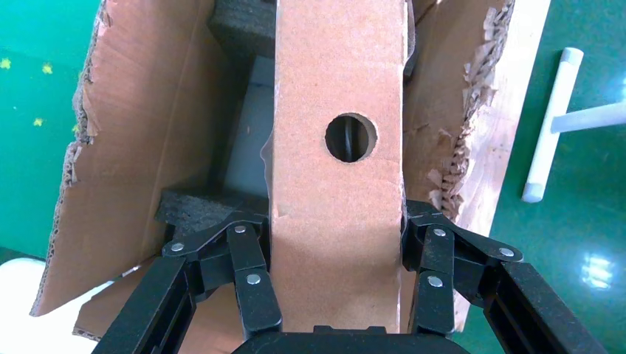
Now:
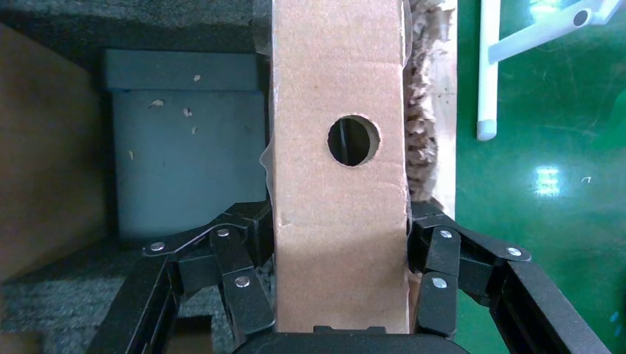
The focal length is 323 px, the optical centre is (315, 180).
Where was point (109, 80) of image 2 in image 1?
[252, 80]
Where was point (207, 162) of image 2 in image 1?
hidden
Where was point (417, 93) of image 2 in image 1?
[466, 137]
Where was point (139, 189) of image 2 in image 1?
[247, 160]
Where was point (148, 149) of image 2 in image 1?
[262, 133]
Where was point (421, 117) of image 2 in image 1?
[465, 151]
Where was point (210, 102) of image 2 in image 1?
hidden
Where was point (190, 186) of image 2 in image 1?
hidden
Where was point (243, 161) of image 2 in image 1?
hidden
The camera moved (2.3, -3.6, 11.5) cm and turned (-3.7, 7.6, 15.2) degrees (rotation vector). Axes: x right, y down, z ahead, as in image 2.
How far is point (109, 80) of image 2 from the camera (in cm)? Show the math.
In image 1: (252, 80)
Lens distortion: small
Corrected for the turn = (252, 80) rotated by (3.7, -7.6, -15.2) degrees = (176, 80)
Parallax in x = 176 - 109 = 67 px
Pixels from centre = 176 - 315 = -139 px
Depth = (focal length * move right - pixels from centre * move ahead) / parallax = (323 * 2.3 - (-139) * 11.5) / 67 = (742.9 - (-1598.5)) / 67 = 2341.4 / 67 = 34.9 cm
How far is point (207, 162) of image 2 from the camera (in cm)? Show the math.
In image 1: hidden, so can't triangulate
Depth ≈ 38.1 cm
